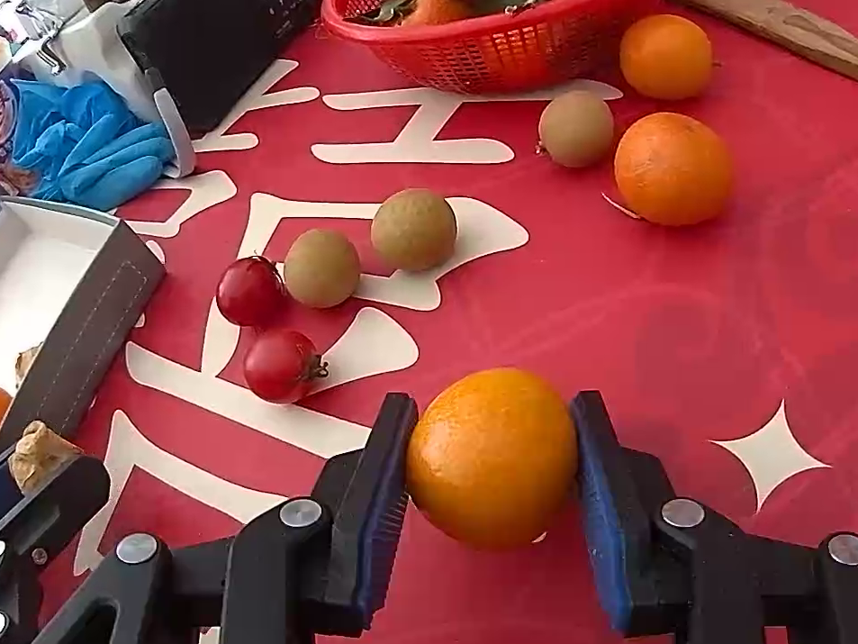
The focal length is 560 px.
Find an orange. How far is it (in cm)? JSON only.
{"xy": [494, 447], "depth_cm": 9.4}
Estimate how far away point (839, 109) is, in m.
0.178
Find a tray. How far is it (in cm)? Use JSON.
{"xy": [59, 276], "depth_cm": 24.6}
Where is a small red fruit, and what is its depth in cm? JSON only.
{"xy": [284, 362], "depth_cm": 15.1}
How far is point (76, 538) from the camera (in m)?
0.148
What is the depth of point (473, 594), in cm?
11.6
